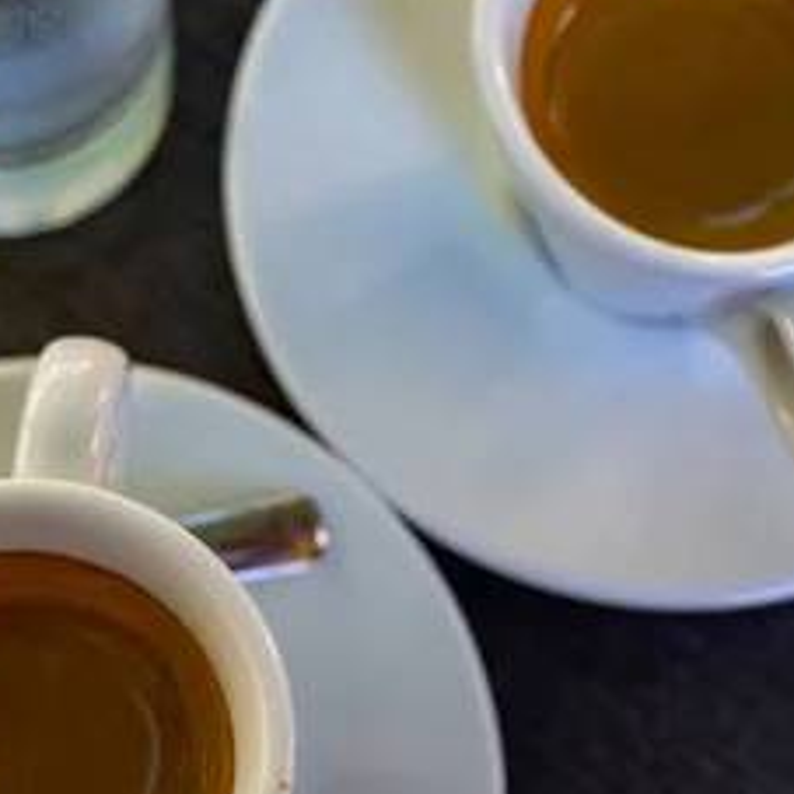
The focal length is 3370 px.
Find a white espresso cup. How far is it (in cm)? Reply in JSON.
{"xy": [50, 529], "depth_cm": 41.0}
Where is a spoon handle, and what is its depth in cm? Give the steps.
Position in the image: (264, 533)
Edge pixels: (183, 526), (330, 533)
Size in the image = sqrt((330 - 183)^2 + (533 - 526)^2) = 147 px
True size ≈ 1.9 cm
Depth = focal length * true size / size in the image = 3370 * 1.9 / 147 = 43.6 cm
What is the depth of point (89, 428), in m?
0.410
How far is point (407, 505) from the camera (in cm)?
45.5
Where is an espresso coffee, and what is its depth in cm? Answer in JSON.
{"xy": [22, 760], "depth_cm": 42.7}
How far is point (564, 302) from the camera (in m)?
0.468
